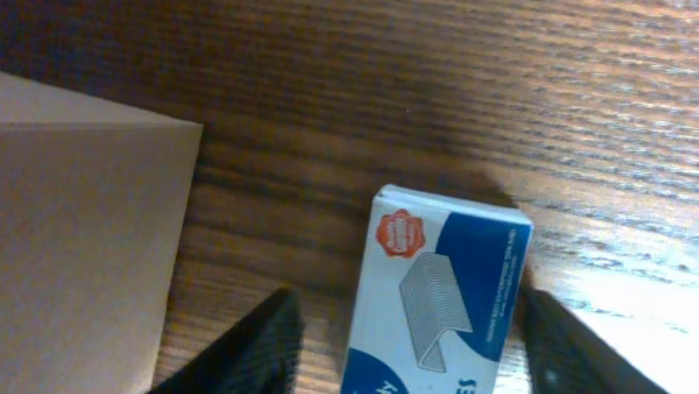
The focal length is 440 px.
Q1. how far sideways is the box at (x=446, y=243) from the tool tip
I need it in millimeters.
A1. right: 6 millimeters

